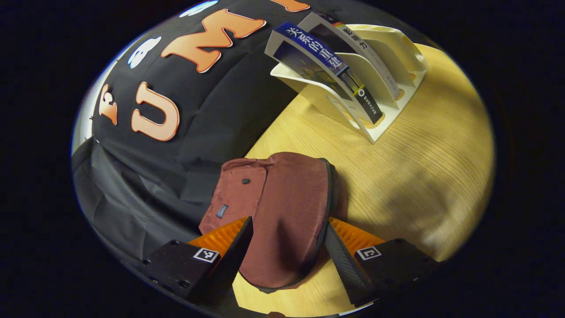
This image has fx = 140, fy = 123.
Q1. For this photo, is the point at <245, 100> or the cream bookshelf near <380, 84> closer to the camera?
A1. The cream bookshelf near <380, 84>

Q2. For this photo, is the blue-spined book near <322, 70> or the point at <346, 227> closer to the camera?
A2. The point at <346, 227>

Q3. For this photo, is the point at <213, 140> or the point at <227, 215> closer to the camera?
A3. The point at <227, 215>

Q4. For this photo, is the point at <205, 240> or the point at <381, 194> closer to the camera?
A4. The point at <205, 240>

Q5. How much distance lies between the blue-spined book near <322, 70> and the cream bookshelf near <380, 84>, point to point (centimetres)? No need to be exact.
A5. 10 cm

Q6. depth from camera for the point at <254, 104>
[centimetres] No need to be exact.
A6. 54 cm

